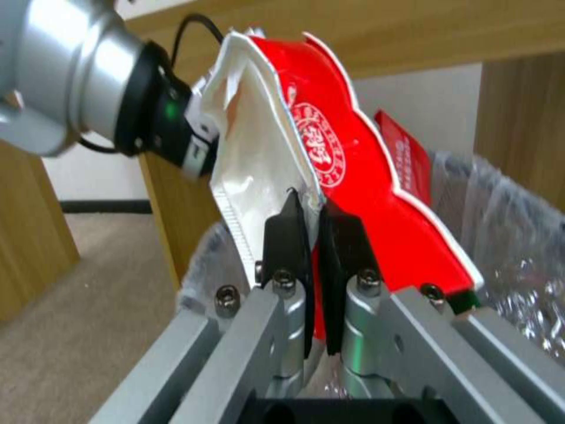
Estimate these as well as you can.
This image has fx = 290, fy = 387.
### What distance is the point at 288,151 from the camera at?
14.7 centimeters

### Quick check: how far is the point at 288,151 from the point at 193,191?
41.4 centimeters

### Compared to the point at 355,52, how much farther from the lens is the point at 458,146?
43.6 centimeters

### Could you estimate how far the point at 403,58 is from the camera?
28.3 centimeters

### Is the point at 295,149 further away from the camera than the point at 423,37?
nope

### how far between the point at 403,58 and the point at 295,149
20.2 centimeters

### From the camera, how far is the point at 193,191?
52.6 centimeters

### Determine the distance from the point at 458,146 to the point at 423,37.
55.8 centimeters

